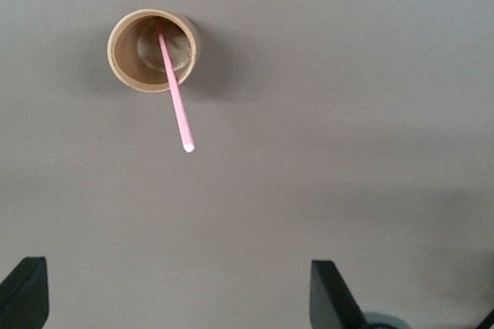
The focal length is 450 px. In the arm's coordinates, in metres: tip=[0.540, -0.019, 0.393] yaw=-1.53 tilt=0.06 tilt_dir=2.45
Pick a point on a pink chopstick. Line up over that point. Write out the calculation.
Pink chopstick: at (176, 96)
Where the gripper would land: (213, 105)
Error right in the picture ≈ -0.028 m
Error up in the picture ≈ 0.032 m
Picture right, in the arm's axes = (cos(yaw), sin(yaw)) = (cos(-1.53), sin(-1.53)) = (0.041, -0.999)
Picture up, in the arm's axes = (-sin(yaw), cos(yaw)) = (0.999, 0.041)
Move = error right · picture right + error up · picture up = -0.028 · (0.041, -0.999) + 0.032 · (0.999, 0.041) = (0.031, 0.029) m
Goal = tip + move = (0.540, -0.019) + (0.031, 0.029) = (0.571, 0.010) m
Distance to move = √(0.031² + 0.029²) = 0.042 m
Already lined up (within 0.02 m)? 0.042 ≥ 0.02, so no
